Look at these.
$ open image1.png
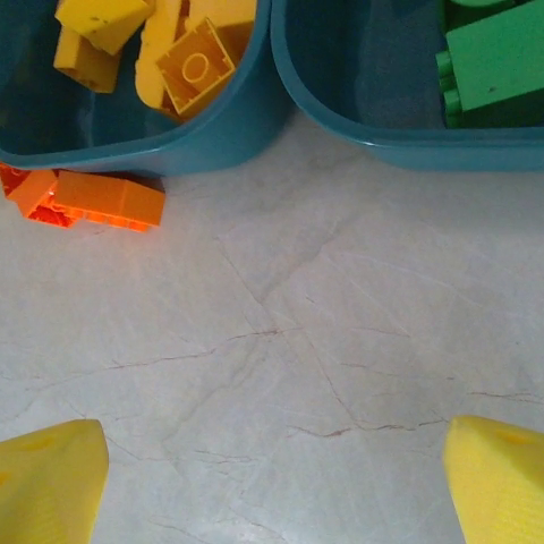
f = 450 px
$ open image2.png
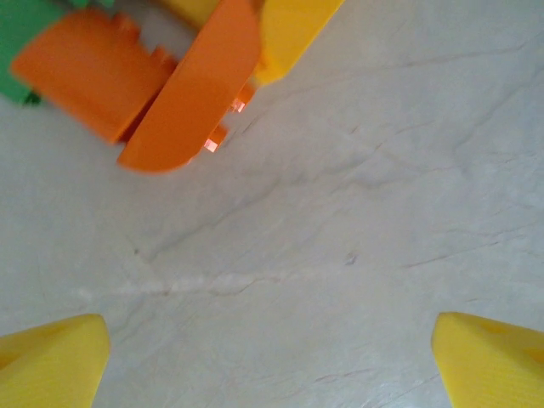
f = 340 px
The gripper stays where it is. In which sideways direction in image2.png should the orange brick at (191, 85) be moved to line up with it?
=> right
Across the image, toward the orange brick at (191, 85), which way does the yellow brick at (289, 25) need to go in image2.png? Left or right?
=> left
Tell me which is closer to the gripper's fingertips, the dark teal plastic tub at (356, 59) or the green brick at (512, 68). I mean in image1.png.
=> the green brick
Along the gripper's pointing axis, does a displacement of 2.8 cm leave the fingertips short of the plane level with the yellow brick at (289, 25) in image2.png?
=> yep
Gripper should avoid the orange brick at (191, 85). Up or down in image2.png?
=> down
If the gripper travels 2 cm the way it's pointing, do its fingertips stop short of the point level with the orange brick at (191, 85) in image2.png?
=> yep
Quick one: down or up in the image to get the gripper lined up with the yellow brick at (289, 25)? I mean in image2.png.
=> up
